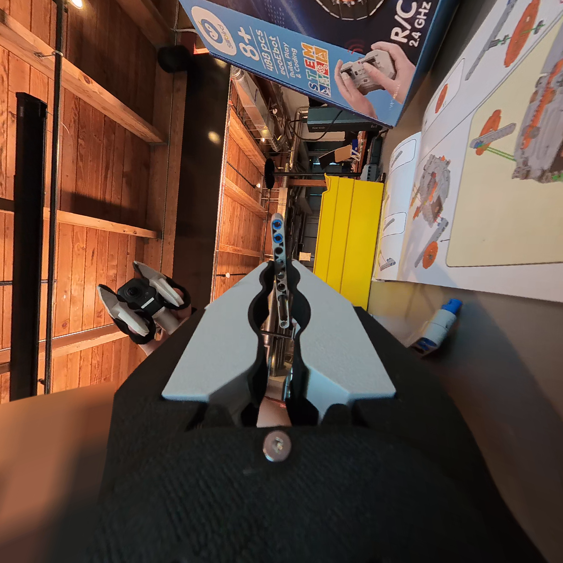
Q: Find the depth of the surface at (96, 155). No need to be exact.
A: About 2.6 m.
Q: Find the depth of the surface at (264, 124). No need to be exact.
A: About 5.0 m.
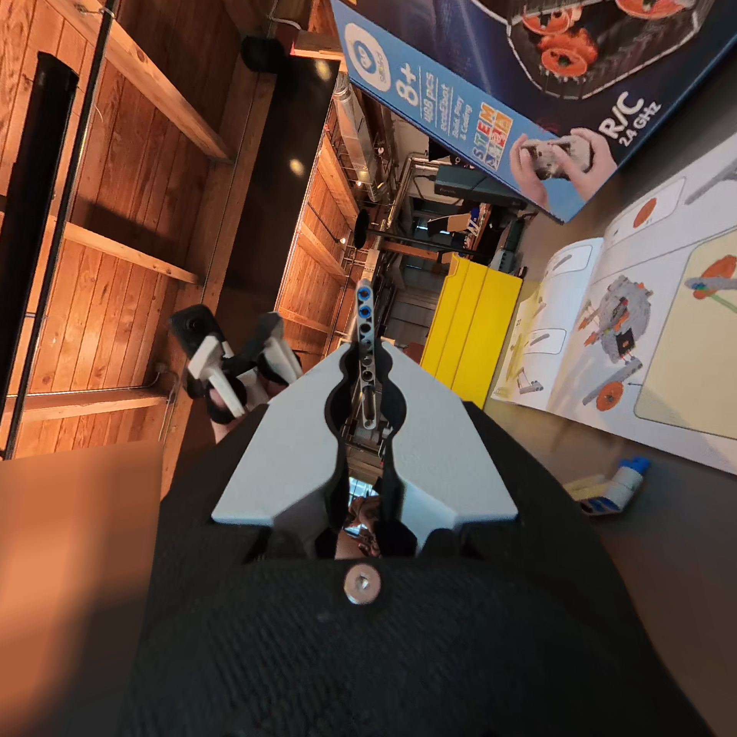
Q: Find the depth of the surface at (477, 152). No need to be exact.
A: About 0.2 m.
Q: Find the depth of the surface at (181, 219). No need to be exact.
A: About 3.0 m.
